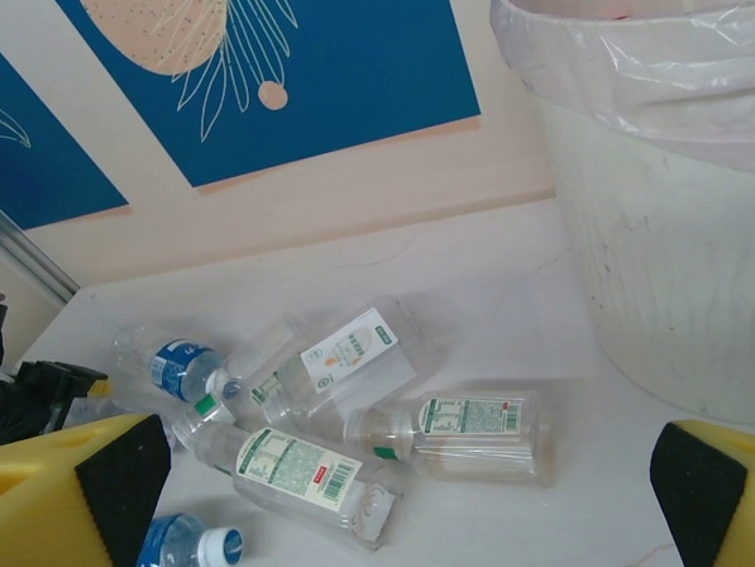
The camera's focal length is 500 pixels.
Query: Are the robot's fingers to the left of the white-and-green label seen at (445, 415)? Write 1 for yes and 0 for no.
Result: 1
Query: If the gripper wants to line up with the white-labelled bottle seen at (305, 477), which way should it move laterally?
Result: left
